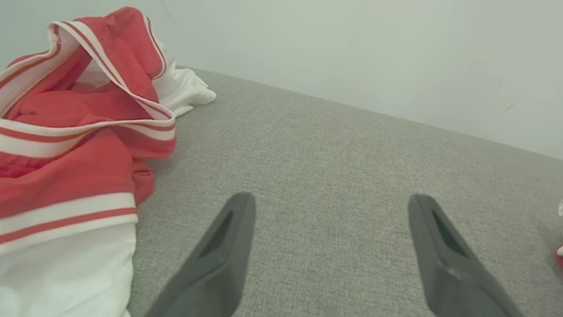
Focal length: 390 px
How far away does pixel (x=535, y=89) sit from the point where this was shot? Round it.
0.58 m

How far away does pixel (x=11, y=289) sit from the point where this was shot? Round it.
0.18 m

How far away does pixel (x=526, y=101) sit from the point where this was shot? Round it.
0.59 m

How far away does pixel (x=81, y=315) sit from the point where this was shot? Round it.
0.17 m

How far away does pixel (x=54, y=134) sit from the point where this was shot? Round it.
0.20 m

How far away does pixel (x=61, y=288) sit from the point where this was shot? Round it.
0.19 m

